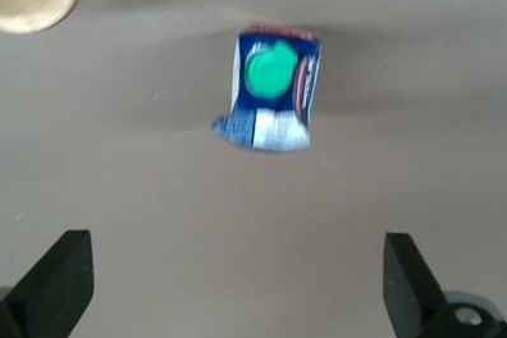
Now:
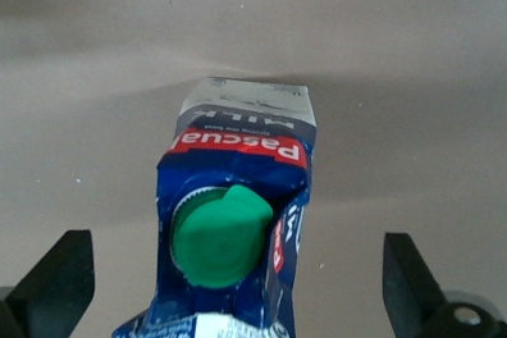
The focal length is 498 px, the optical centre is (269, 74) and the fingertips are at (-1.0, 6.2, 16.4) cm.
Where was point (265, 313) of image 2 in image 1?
[292, 110]
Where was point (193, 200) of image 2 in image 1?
[258, 51]
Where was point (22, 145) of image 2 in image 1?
[117, 71]
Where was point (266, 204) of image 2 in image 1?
[295, 55]
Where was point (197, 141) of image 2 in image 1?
[257, 30]
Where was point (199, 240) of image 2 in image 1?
[260, 68]
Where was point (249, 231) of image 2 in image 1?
[285, 66]
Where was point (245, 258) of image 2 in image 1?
[283, 83]
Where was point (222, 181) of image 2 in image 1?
[273, 41]
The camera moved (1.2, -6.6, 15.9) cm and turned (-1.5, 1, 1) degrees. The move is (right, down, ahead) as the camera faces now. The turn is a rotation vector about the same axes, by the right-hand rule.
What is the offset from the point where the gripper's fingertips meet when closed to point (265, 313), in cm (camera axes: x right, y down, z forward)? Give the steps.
Match in image 1: (292, 110)
Lens distortion: small
Without the rotation = (292, 110) rotated by (1.5, -1, -1) degrees = (284, 97)
Parallax in y = 97 - 313 = -216 px
Pixels from centre = 97 - 74 = 23 px
Depth = (focal length * move down - pixels from centre * move ahead) / parallax = (498 * (-6.6) - 23 * 15.9) / (-216) = (-3286.8 - 365.7) / (-216) = -3652.5 / (-216) = 16.9 cm
Right of the camera = (x - centre x) * depth / focal length = (265 - 269) * 16.9 / 498 = -0.1 cm
Down from the camera = (y - centre y) * depth / focal length = (313 - 74) * 16.9 / 498 = 8.1 cm
From the fingertips = (right, down, depth) - fingertips = (-0.1, 8.1, 16.9) - (-1.0, 6.2, 16.4) = (0.9, 1.9, 0.5) cm
Would the fingertips close on that exact spot? no
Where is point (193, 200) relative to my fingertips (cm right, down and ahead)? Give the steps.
Match in image 1: (258, 51)
Lens distortion: small
Without the rotation = (258, 51) rotated by (1.5, -1, -1) degrees = (249, 38)
Parallax in y = 38 - 200 = -162 px
Pixels from centre = 38 - 74 = -36 px
Depth = (focal length * move down - pixels from centre * move ahead) / parallax = (498 * (-6.6) - (-36) * 15.9) / (-162) = (-3286.8 - (-572.4)) / (-162) = -2714.4 / (-162) = 16.8 cm
Right of the camera = (x - centre x) * depth / focal length = (193 - 269) * 16.8 / 498 = -2.6 cm
Down from the camera = (y - centre y) * depth / focal length = (200 - 74) * 16.8 / 498 = 4.3 cm
From the fingertips = (right, down, depth) - fingertips = (-2.6, 4.3, 16.8) - (-1.0, 6.2, 16.4) = (-1.6, -1.9, 0.4) cm
Would the fingertips close on that exact spot? no
